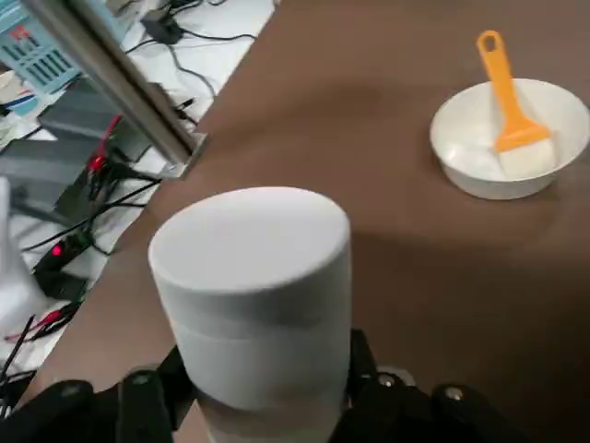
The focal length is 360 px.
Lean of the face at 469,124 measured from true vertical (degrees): 33
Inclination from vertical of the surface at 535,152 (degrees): 66
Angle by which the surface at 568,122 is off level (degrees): 61
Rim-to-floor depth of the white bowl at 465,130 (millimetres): 42
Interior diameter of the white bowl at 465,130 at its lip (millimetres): 106
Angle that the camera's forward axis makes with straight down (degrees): 38
